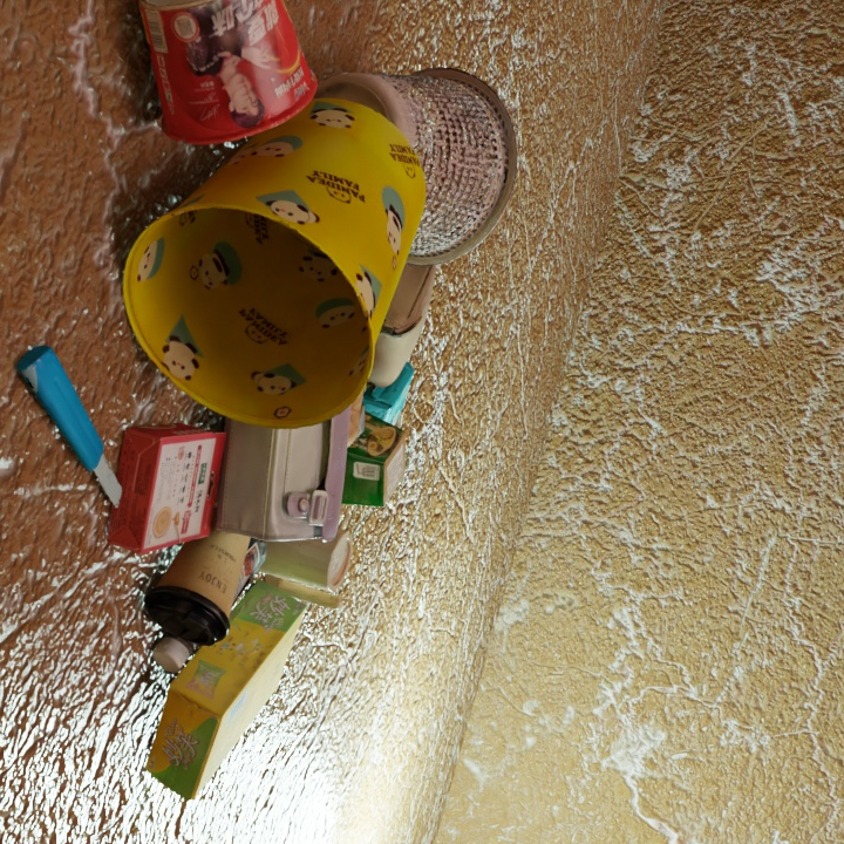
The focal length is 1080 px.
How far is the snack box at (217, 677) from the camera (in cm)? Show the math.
Opposite edges: (289, 595), (155, 778)
Real size parallel to the image plane ≈ 26.0 cm
Apparent size = √((289 - 155)² + (778 - 595)²) = 227 px
Depth = focal length · real size / apparent size = 1080 · 26.0 / 227 = 123.7 cm
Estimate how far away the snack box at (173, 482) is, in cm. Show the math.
Opposite edges: (165, 426), (145, 553)
Real size parallel to the image plane ≈ 12.6 cm
Apparent size = √((165 - 145)² + (553 - 426)²) = 129 px
Depth = focal length · real size / apparent size = 1080 · 12.6 / 129 = 105.5 cm
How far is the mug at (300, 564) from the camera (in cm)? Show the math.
Opposite edges: (260, 567), (348, 567)
Real size parallel to the image plane ≈ 11.2 cm
Apparent size = 348 - 260 = 88 px
Depth = focal length · real size / apparent size = 1080 · 11.2 / 88 = 137.5 cm
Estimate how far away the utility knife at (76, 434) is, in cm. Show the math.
Opposite edges: (28, 350), (121, 491)
Real size parallel to the image plane ≈ 14.4 cm
Apparent size = √((121 - 28)² + (491 - 350)²) = 169 px
Depth = focal length · real size / apparent size = 1080 · 14.4 / 169 = 92.0 cm
